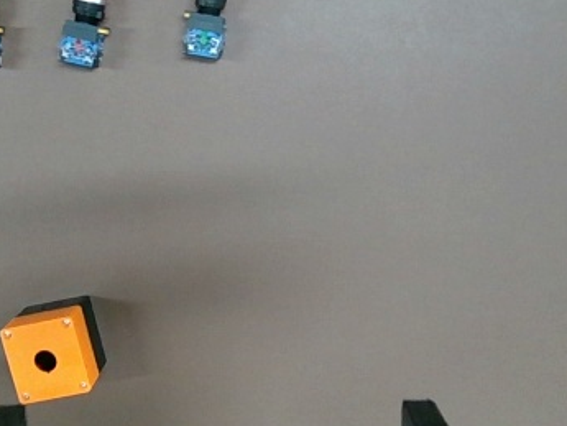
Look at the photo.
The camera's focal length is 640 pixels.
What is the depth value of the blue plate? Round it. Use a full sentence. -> This image doesn't seem to have a blue plate in it.
Camera distance of pixel (79, 405)? Round it. Use a full sentence. -> The depth of pixel (79, 405) is 68 cm.
